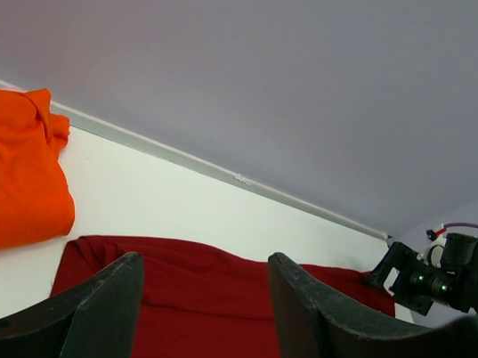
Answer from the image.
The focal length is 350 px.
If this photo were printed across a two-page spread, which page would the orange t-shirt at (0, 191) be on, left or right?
left
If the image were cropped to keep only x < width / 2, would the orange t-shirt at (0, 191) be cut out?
no
